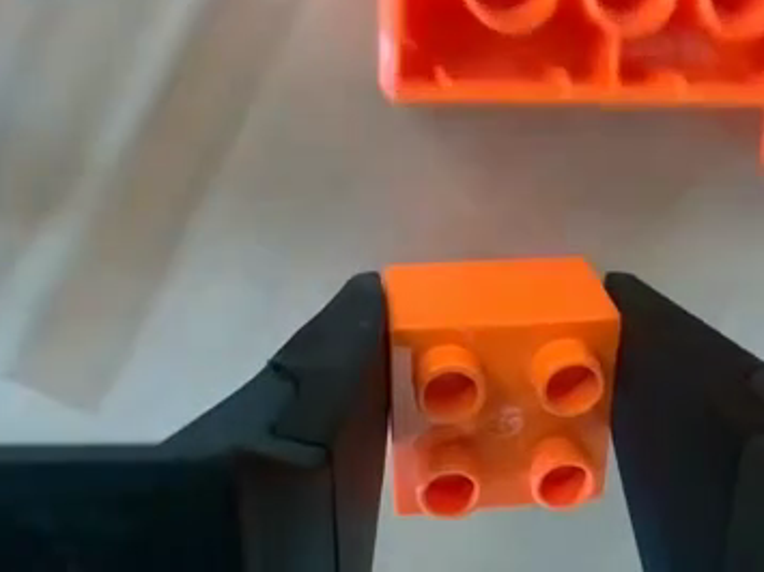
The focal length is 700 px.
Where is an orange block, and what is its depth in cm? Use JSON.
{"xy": [502, 323], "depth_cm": 9.2}
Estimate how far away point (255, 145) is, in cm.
12.2
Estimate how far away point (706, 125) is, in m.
0.131
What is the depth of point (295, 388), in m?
0.069
